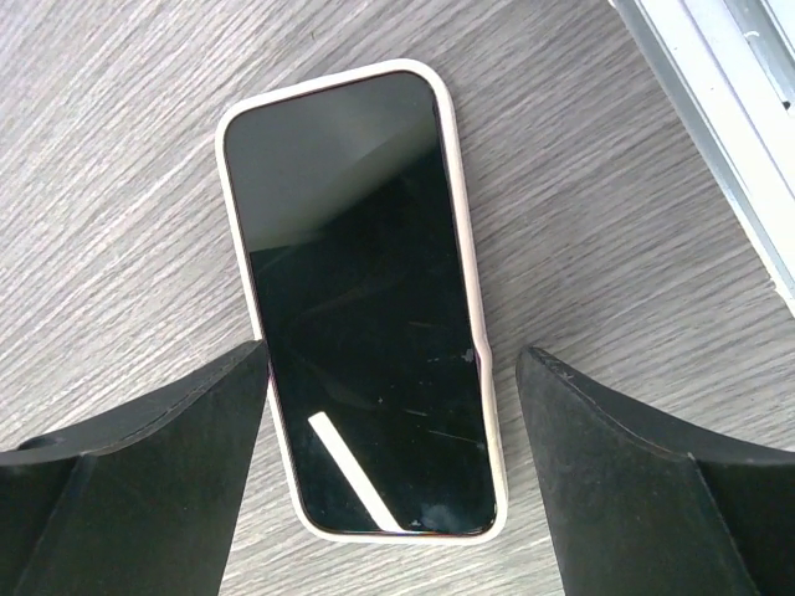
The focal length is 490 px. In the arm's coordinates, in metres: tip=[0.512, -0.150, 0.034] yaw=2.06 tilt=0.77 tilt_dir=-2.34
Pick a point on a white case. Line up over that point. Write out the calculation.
White case: pixel (362, 299)
Where the gripper would land: (394, 352)
Error right in the picture ≈ -0.011 m
Error up in the picture ≈ 0.016 m
Picture right, in the arm's axes = (cos(yaw), sin(yaw)) = (cos(2.06), sin(2.06)) = (-0.470, 0.883)
Picture up, in the arm's axes = (-sin(yaw), cos(yaw)) = (-0.883, -0.470)
Move = error right * picture right + error up * picture up = -0.011 * (-0.470, 0.883) + 0.016 * (-0.883, -0.470) = (-0.009, -0.017) m
Goal = tip + move = (0.512, -0.150) + (-0.009, -0.017) = (0.503, -0.167) m
Distance to move = sqrt((-0.009)^2 + (-0.017)^2) = 0.019 m
Lined up to begin with (within 0.02 m)? 0.019 < 0.02, so yes
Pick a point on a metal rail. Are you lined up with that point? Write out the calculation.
Metal rail: pixel (721, 112)
Where the gripper would land: (394, 352)
Error right in the picture ≈ 0.087 m
Error up in the picture ≈ 0.070 m
Picture right, in the arm's axes = (cos(yaw), sin(yaw)) = (cos(2.06), sin(2.06)) = (-0.470, 0.883)
Picture up, in the arm's axes = (-sin(yaw), cos(yaw)) = (-0.883, -0.470)
Move = error right * picture right + error up * picture up = 0.087 * (-0.470, 0.883) + 0.070 * (-0.883, -0.470) = (-0.103, 0.044) m
Goal = tip + move = (0.512, -0.150) + (-0.103, 0.044) = (0.409, -0.106) m
Distance to move = sqrt((-0.103)^2 + 0.044^2) = 0.112 m
Lined up (within 0.02 m)? 0.112 >= 0.02, so no
